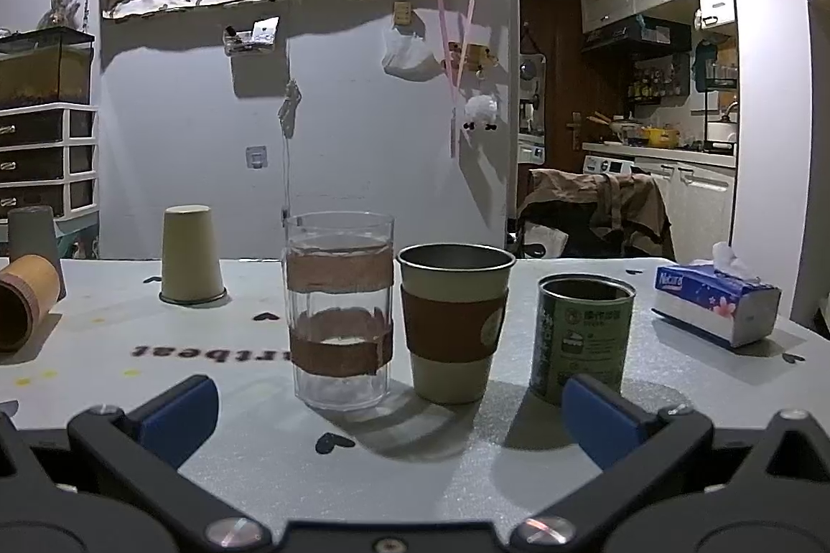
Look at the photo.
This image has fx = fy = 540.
<question>If the tissue pack were dragged vertically to the bottom of the photo, would the bottom-left quarter contain it?</question>
<answer>no</answer>
<question>If this image were projected onto a thin translucent screen, which side of the sleeved metal cup would the tissue pack seem to be on, right or left, to someone standing behind the screen?</question>
<answer>left</answer>
